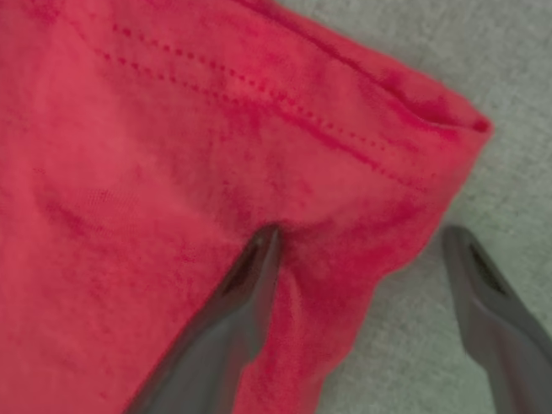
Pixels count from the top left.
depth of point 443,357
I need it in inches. I'd estimate 3.8 inches.
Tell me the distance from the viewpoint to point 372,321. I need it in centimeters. The depth is 9.6 centimeters.
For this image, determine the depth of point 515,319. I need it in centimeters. About 6.5 centimeters from the camera.
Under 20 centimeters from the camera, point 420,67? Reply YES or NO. YES
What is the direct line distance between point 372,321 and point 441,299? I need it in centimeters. About 1.7 centimeters, straight-line.
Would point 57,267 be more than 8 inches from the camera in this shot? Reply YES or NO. NO
